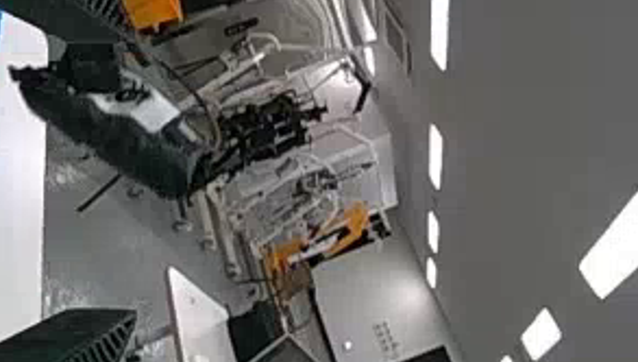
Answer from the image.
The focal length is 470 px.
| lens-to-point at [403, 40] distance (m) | 5.42 |
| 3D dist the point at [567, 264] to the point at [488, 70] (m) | 1.66 |
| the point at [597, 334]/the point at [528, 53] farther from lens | point at [597, 334] |
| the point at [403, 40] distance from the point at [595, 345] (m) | 3.55 |
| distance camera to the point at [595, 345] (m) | 3.85 |
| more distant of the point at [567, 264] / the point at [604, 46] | point at [567, 264] |
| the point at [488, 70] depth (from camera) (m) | 3.79 |
